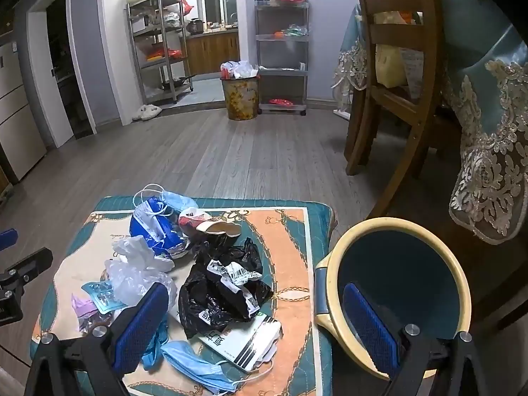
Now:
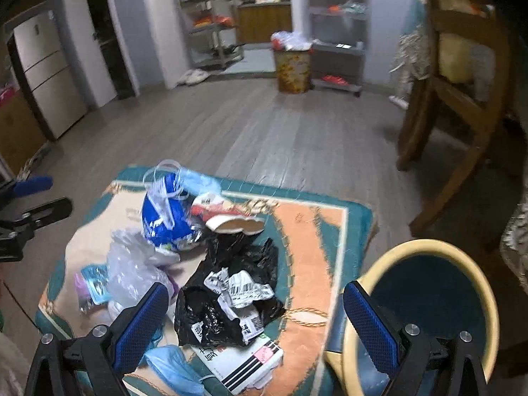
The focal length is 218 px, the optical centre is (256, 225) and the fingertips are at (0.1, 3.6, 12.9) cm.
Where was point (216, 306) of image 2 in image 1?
[220, 288]
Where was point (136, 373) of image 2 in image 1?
[149, 379]
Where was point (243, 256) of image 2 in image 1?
[229, 254]
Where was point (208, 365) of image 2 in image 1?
[218, 350]
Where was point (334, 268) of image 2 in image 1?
[306, 253]
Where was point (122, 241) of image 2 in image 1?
[125, 250]
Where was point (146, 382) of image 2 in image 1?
[160, 385]
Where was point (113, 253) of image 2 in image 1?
[113, 266]
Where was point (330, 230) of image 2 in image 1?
[296, 225]
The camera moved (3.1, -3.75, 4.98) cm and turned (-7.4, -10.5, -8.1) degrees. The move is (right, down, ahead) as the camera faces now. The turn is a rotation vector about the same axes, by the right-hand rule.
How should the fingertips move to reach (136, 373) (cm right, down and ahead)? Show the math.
Match in image 1: (149, 379)
Lens distortion: too large to triangulate
Estimated depth ~ 19.4 cm
Right of the camera ~ -15.0 cm
Down from the camera ~ 18.5 cm
Offset = (right, down, depth) - fingertips = (-15.0, 18.5, 19.4) - (0.1, 3.6, 12.9) = (-15.1, 14.9, 6.5) cm
Between the fingers? no
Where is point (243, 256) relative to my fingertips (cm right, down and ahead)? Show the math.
Match in image 1: (229, 254)
Lens distortion: small
Corrected for the turn = (229, 254) rotated by (7.4, 10.5, 8.1) degrees = (267, 224)
Shift in y = 224 - 256 = -32 px
Pixels from centre = 224 - 225 = -1 px
Depth = (focal length * move down - pixels from centre * move ahead) / shift = (218 * (-3.75) - (-1) * 4.98) / (-32) = (-817.5 - (-4.98)) / (-32) = -812.52 / (-32) = 25.4 cm
Right of the camera = (x - centre x) * depth / focal length = (243 - 256) * 25.4 / 218 = -1.5 cm
Down from the camera = (y - centre y) * depth / focal length = (256 - 225) * 25.4 / 218 = 3.6 cm
Offset = (right, down, depth) - fingertips = (-1.5, 3.6, 25.4) - (0.1, 3.6, 12.9) = (-1.6, 0.0, 12.5) cm
Between the fingers? no
